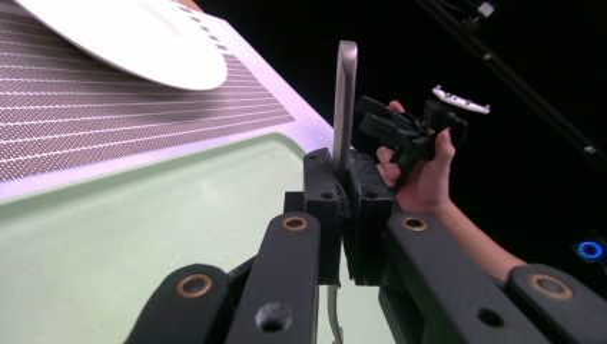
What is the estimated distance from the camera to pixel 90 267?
15.4 centimetres

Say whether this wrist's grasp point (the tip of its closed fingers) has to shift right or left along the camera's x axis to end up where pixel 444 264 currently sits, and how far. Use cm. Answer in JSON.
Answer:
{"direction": "right", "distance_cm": 1.7}

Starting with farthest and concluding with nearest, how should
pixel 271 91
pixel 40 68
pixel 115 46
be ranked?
1. pixel 271 91
2. pixel 115 46
3. pixel 40 68

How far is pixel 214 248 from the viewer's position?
0.696 ft

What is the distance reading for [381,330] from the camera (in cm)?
27.5

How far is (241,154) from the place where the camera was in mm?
317

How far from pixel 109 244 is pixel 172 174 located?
0.076m

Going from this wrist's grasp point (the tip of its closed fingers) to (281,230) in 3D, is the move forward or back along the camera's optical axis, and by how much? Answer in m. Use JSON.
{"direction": "back", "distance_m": 0.040}

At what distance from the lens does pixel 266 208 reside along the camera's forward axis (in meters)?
0.283

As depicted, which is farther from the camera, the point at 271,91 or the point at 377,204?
the point at 271,91

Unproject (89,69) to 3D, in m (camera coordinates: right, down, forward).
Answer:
(-0.177, -0.085, 0.255)

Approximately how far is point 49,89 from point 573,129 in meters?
1.270

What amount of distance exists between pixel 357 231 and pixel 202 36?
37.4cm

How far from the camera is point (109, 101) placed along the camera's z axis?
246mm

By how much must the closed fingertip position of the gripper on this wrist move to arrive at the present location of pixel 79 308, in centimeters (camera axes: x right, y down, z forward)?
(-11.1, 6.0, 2.7)

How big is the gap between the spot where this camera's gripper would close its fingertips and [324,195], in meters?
0.028

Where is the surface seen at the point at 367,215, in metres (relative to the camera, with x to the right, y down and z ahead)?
(0.016, 0.011, 0.079)

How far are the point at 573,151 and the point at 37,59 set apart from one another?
4.212 feet

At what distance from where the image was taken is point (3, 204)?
13.9 cm

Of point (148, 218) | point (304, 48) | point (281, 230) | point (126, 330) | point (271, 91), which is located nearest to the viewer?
point (281, 230)

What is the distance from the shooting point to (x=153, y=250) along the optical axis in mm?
183

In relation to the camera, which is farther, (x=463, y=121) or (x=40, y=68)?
(x=463, y=121)

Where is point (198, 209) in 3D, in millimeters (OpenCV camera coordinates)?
(-77, 28, 227)

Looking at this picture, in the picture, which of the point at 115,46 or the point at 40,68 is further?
the point at 115,46

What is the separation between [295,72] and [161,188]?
1.059 m

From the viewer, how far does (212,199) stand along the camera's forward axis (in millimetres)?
244

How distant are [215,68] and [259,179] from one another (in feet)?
0.457
